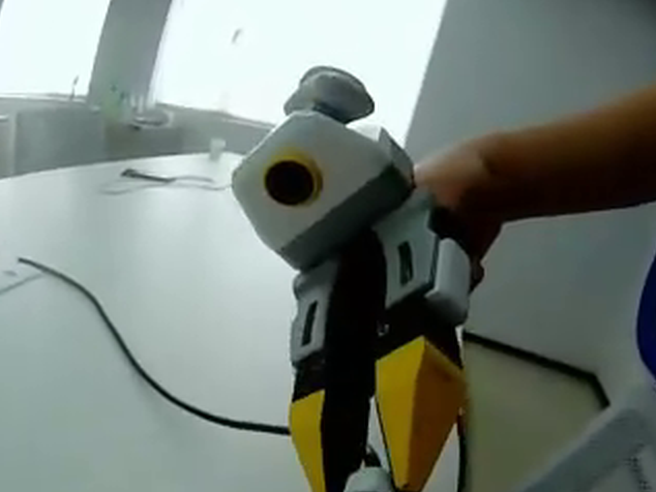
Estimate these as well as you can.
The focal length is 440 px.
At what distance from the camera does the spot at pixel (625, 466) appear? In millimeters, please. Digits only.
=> 228
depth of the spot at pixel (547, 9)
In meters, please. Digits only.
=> 1.991
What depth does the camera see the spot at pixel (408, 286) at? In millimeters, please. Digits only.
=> 164
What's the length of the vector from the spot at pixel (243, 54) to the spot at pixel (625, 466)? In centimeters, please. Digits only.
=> 294.4
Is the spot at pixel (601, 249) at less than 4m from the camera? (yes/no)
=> yes
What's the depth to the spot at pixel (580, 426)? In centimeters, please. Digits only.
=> 186.7
